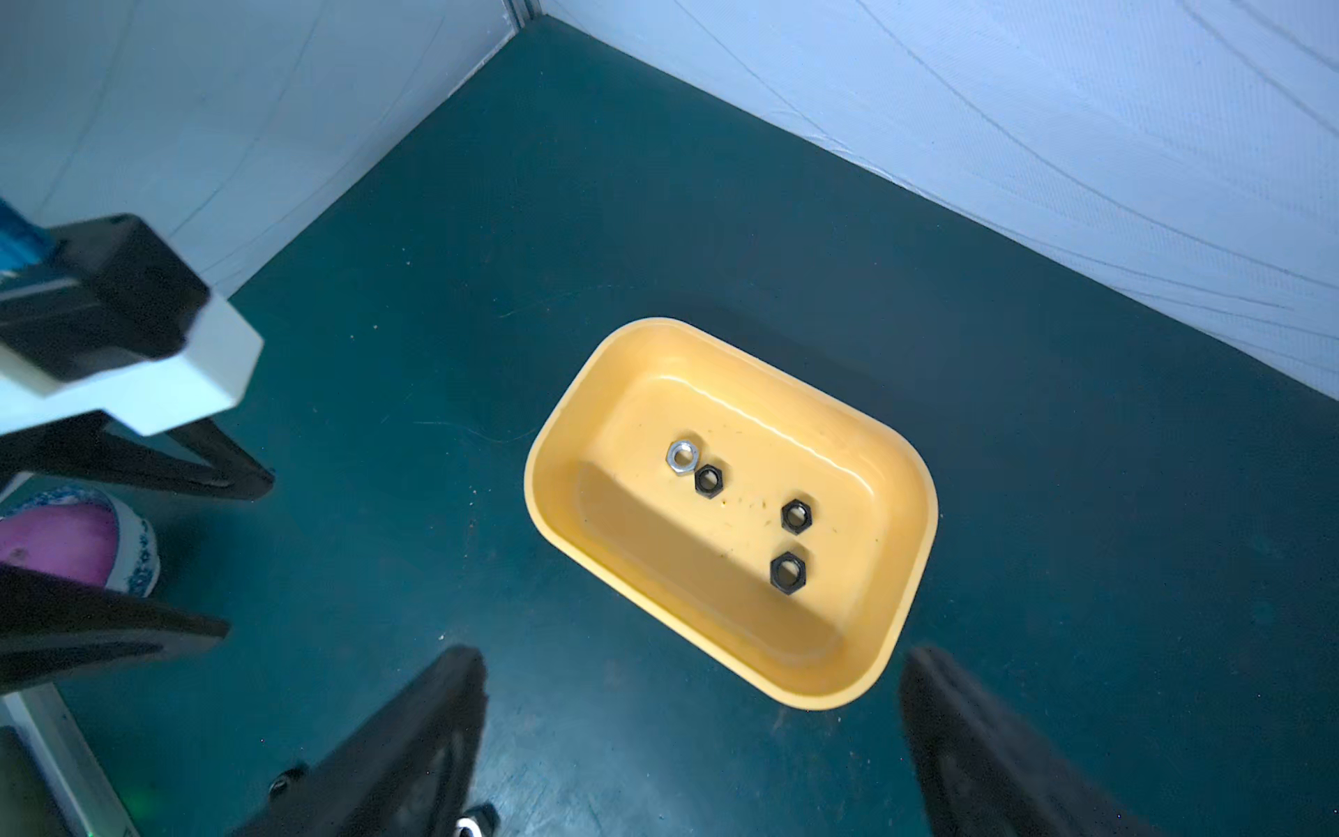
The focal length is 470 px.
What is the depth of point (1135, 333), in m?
0.39
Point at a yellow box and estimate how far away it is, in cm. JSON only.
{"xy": [685, 550], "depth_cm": 34.8}
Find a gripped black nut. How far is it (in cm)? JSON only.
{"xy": [708, 480], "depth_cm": 36.7}
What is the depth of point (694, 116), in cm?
51.9
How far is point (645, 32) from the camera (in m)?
0.50
